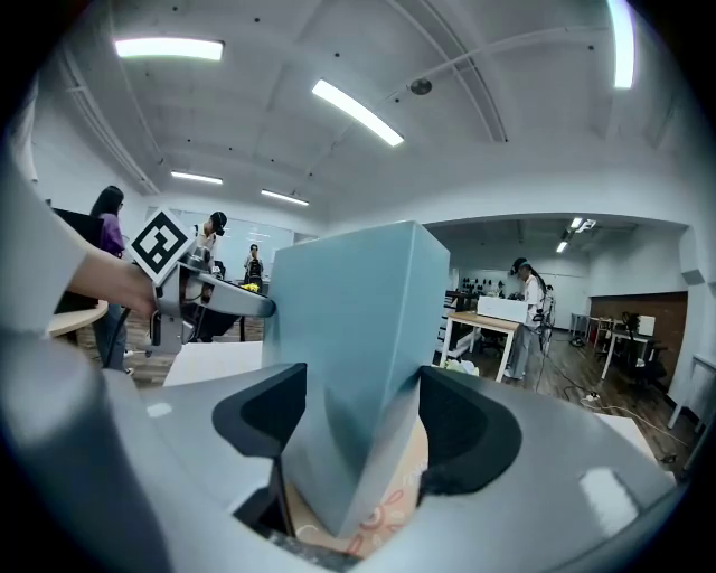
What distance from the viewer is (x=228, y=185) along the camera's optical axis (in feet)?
11.421

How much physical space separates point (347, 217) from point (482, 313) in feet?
13.342

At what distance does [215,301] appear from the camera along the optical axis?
15.9 cm

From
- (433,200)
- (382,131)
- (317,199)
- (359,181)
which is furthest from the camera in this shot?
(317,199)

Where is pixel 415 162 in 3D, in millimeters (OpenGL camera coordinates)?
(1058, 2375, -2810)

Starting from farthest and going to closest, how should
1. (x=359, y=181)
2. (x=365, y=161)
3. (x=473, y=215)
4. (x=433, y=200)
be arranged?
(x=359, y=181)
(x=365, y=161)
(x=433, y=200)
(x=473, y=215)

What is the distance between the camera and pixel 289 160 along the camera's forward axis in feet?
11.000

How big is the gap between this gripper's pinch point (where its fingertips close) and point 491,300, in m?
2.366

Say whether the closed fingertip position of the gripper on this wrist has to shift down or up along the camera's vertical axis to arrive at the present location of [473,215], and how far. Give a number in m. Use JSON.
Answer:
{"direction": "up", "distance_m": 1.066}

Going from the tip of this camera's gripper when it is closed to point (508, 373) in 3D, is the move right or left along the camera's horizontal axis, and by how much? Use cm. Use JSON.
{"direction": "right", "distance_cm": 199.4}

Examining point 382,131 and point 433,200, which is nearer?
point 382,131

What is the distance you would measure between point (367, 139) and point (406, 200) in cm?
140.7

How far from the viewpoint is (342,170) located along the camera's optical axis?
3722mm

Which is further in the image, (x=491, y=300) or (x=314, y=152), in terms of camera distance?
(x=314, y=152)

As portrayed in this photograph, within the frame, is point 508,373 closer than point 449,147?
Yes

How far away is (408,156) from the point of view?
287.1cm

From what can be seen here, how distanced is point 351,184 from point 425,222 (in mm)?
2710

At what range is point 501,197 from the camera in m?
1.788

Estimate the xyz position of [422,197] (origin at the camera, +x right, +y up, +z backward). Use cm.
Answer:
(111.0, 158.4, -279.4)

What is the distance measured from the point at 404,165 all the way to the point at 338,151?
142.0cm

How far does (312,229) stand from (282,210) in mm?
1141

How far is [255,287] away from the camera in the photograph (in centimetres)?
147.1

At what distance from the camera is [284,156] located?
317.4cm

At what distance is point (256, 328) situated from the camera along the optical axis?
261.8cm

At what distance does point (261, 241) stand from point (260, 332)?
122.59 inches

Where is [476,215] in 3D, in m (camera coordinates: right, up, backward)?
(1.670, 1.005, -2.094)

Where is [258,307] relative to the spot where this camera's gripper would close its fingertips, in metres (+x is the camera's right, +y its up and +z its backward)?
(-0.119, 0.025, -0.083)
